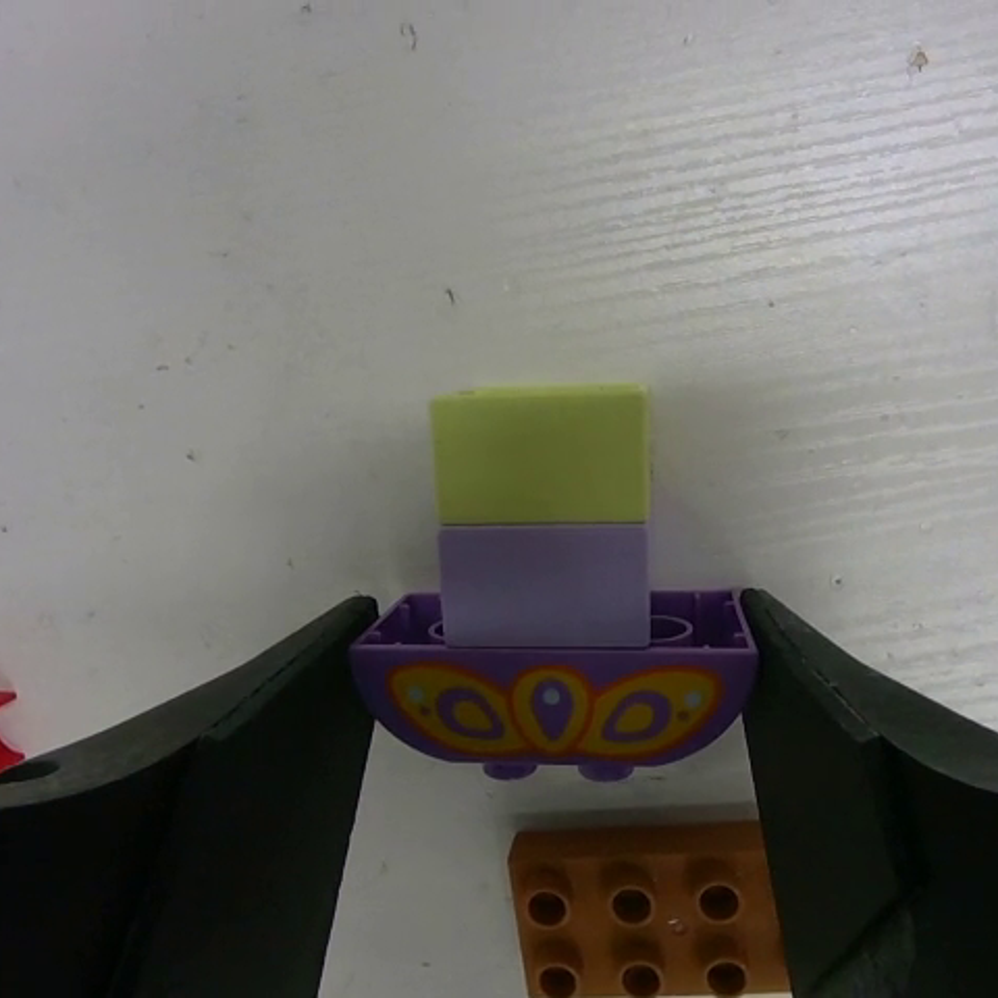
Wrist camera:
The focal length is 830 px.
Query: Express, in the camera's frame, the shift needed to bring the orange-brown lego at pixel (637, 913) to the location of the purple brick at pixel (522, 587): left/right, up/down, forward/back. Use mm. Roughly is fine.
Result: left by 19 millimetres; up by 64 millimetres; back by 29 millimetres
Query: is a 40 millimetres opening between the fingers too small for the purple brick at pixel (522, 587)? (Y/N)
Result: N
